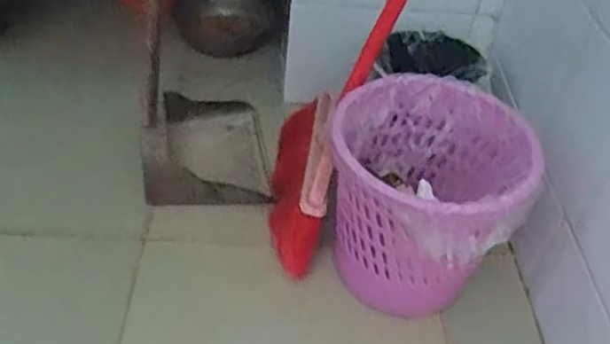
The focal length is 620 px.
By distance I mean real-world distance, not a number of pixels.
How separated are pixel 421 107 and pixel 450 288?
0.755 ft

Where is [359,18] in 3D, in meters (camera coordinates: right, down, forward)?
(0.090, -0.254, 1.018)

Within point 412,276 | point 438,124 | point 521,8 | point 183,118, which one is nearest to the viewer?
point 412,276

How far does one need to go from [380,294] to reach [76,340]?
39.6cm

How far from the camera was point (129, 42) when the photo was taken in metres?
0.983

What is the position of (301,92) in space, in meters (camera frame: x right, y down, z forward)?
(-0.007, -0.142, 1.105)

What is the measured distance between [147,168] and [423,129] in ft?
1.314

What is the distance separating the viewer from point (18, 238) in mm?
860

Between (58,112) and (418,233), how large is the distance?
63.2 centimetres

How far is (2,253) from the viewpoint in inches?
33.31

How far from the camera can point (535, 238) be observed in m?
0.818

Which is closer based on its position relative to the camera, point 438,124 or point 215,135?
point 438,124

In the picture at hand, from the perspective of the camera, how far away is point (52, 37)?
3.664 ft

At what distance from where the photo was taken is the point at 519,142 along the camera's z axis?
725mm

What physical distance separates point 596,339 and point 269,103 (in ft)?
2.263

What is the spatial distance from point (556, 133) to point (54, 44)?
33.58 inches

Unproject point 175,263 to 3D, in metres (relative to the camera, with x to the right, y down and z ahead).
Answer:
(-0.177, 0.125, 0.837)

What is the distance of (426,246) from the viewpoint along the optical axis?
2.220 ft

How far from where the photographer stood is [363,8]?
1008 millimetres

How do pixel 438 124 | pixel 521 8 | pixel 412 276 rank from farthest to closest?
pixel 521 8 > pixel 438 124 > pixel 412 276

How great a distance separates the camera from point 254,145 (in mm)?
1032

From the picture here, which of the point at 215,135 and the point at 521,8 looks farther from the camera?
the point at 215,135

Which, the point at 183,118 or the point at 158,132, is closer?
the point at 158,132
